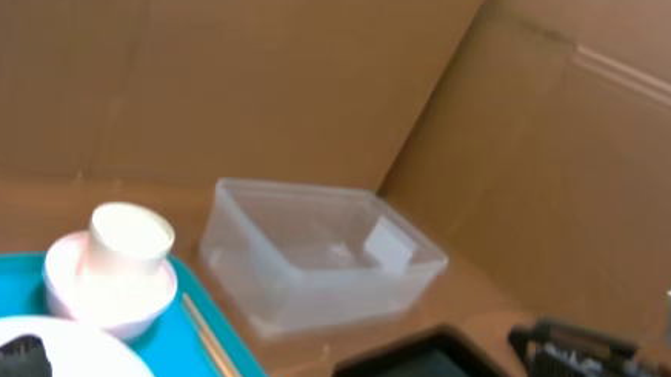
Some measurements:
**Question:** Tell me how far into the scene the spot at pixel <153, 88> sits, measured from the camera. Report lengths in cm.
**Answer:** about 64.6 centimeters

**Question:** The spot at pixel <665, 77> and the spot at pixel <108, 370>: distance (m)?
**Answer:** about 0.935 meters

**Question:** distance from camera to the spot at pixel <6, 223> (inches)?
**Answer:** about 19.7 inches

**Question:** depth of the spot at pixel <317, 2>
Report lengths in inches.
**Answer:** about 29.4 inches

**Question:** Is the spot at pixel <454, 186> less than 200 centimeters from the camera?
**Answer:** yes

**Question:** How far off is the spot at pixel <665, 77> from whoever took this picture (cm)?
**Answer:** about 87.4 centimeters

